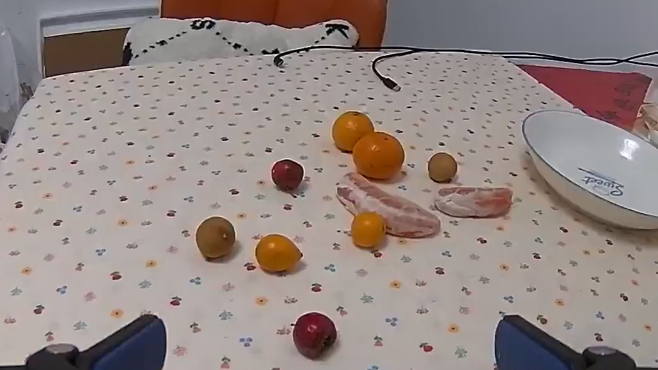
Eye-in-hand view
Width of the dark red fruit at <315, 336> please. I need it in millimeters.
Just about 25 millimeters.

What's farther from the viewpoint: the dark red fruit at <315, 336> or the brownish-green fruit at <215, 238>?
The brownish-green fruit, I'd say.

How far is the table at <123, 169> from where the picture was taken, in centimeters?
I'd say 40.4 centimeters.

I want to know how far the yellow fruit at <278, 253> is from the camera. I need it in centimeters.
The depth is 32.1 centimeters.

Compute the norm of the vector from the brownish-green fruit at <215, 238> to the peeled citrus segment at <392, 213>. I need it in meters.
Around 0.130 meters.

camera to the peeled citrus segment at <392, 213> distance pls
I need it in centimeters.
36.9 centimeters.

